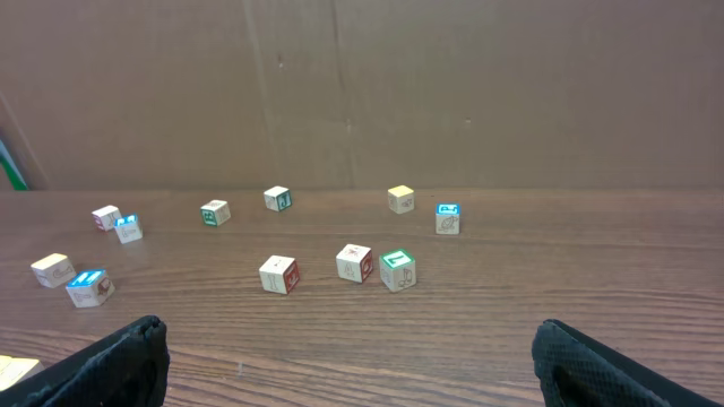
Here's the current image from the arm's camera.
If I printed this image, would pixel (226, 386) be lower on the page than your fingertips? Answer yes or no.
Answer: Yes.
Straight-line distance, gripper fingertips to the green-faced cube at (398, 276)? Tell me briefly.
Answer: Approximately 296 mm.
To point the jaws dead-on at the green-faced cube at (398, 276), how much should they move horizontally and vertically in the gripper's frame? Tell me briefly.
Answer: Move 40 mm right and 159 mm down.
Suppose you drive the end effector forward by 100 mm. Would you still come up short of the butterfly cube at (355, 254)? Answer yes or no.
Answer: Yes
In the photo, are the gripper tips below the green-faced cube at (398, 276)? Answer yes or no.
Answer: Yes.
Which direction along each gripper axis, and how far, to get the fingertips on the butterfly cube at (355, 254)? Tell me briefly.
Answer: It's 5 mm left, 153 mm down and 277 mm forward.
